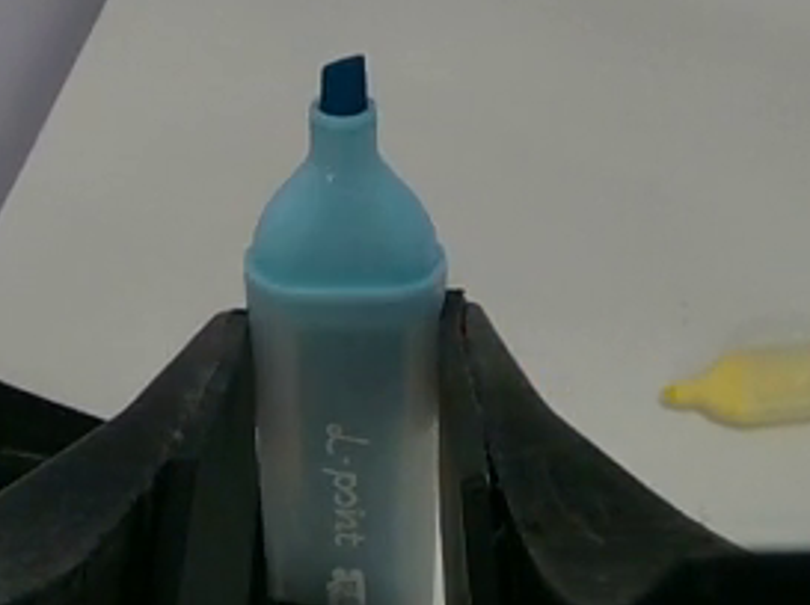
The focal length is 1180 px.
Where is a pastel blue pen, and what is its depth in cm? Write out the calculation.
Pixel: (342, 259)
Edges: (253, 341), (434, 341)
Apparent size = 434 - 253 = 181 px
True size ~ 2.1 cm
Depth = focal length * true size / apparent size = 1180 * 2.1 / 181 = 13.7 cm
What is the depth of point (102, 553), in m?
0.08
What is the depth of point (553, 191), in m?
0.44
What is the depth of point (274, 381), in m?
0.14
